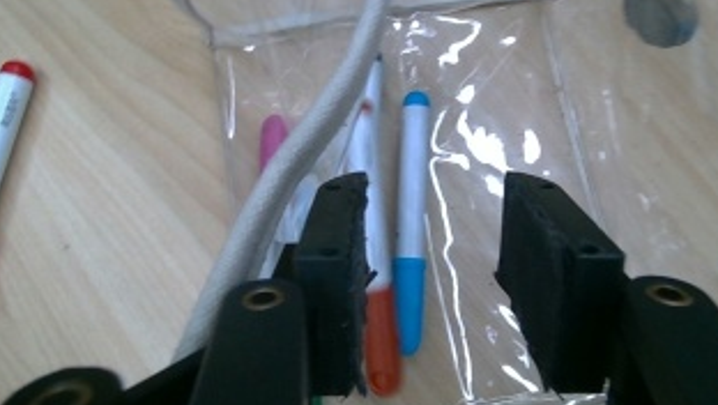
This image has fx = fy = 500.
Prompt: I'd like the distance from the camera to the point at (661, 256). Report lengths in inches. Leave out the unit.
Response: 10.6

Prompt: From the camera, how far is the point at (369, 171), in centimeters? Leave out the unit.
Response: 25.7

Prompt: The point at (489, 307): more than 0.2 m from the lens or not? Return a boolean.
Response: true

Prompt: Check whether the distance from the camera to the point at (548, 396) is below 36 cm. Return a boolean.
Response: true

